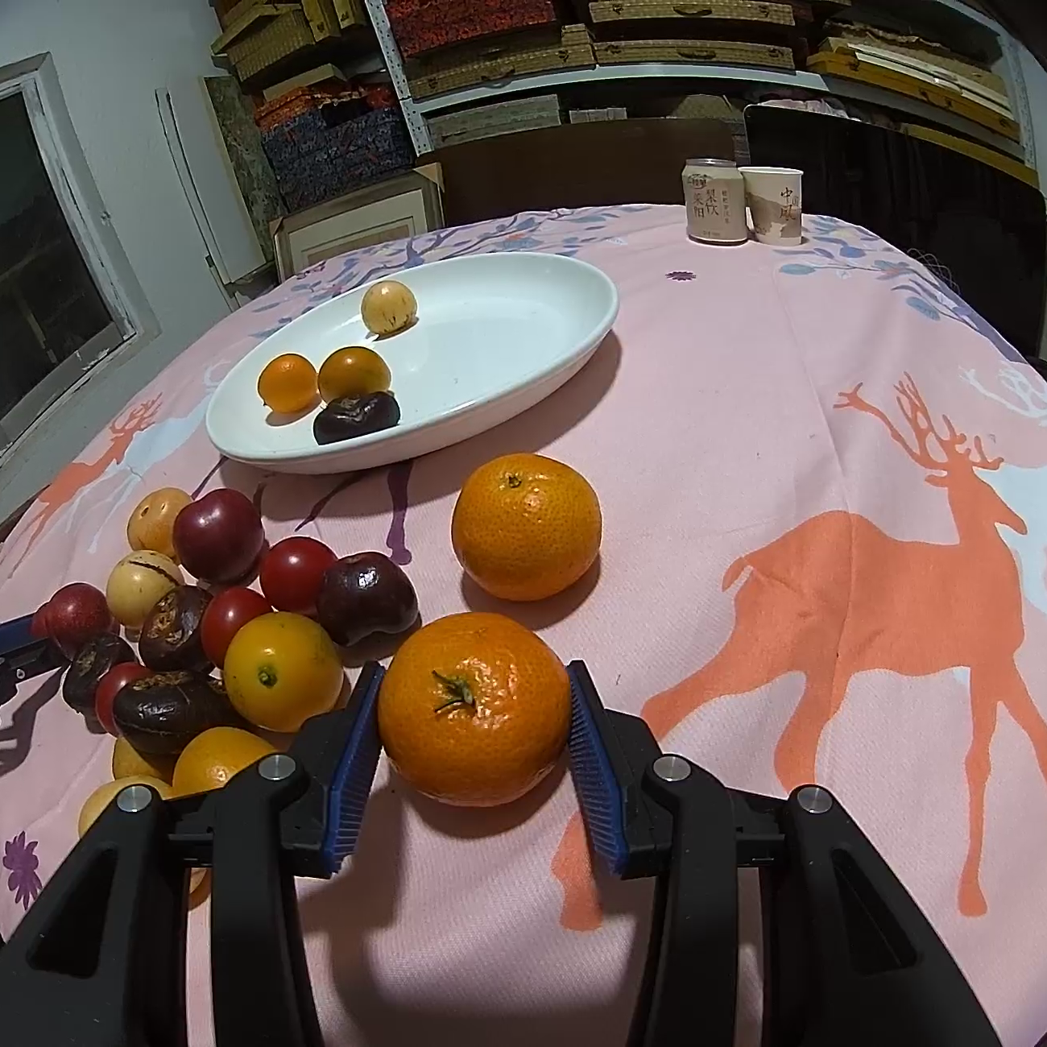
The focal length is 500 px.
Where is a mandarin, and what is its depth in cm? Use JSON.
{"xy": [474, 718], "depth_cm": 9.1}
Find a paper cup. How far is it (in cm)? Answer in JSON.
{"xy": [776, 206], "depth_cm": 33.8}
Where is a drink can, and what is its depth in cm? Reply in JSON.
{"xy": [716, 200], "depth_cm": 35.3}
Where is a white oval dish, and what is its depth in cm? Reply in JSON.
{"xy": [515, 323], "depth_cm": 30.1}
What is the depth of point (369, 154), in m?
1.200
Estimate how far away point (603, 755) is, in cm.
8.0
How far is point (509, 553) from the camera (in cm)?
13.8
